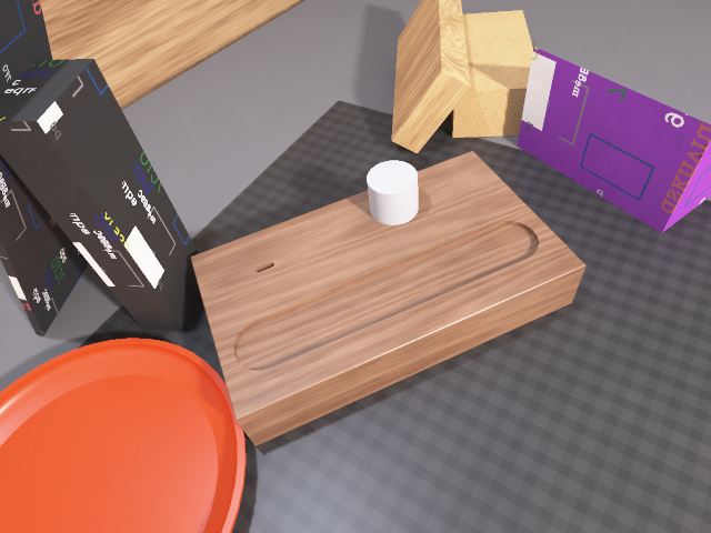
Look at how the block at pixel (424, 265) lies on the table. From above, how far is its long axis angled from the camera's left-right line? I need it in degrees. 23°
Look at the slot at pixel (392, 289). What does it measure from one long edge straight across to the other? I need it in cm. 3 centimetres
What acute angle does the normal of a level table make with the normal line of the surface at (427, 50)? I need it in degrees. 56°
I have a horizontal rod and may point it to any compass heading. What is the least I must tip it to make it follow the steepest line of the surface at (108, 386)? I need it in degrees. 0°
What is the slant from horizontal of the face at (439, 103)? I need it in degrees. 90°
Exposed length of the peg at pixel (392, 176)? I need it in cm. 3 centimetres
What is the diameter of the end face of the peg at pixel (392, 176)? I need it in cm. 3 centimetres
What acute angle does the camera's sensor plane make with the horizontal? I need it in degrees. 40°
